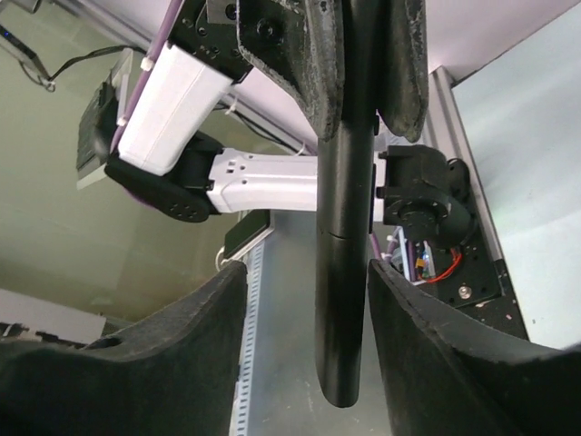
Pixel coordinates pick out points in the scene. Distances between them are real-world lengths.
Between the point at <351, 185> and the point at <573, 319>, how far is it? Tell me briefly. Answer: Estimated: 36.2 cm.
Is distance camera to the point at <141, 273> smaller than 84 cm? Answer: no
Estimate depth: the point at <248, 36>. Answer in a sentence. Answer: I'd say 13.4 cm.
Between the point at <351, 185> and the point at <34, 100>, which is nearer the lens? Answer in a sentence. Answer: The point at <351, 185> is closest.
Can you tell me which is farther away, the point at <505, 202> or the point at <328, 159>? Answer in a sentence. Answer: The point at <505, 202> is further away.
So how far away from us is the point at <573, 319> in this picture? Tell me briefly. Answer: Around 35.0 cm.
Between the point at <505, 202> and the point at <328, 159>, what's the distance? Answer in a sentence. Answer: The distance is about 42.4 cm.
How far apart, point to point, are the point at <141, 273> and the point at <248, 36>? Tell me briefly. Answer: Looks like 178.7 cm.
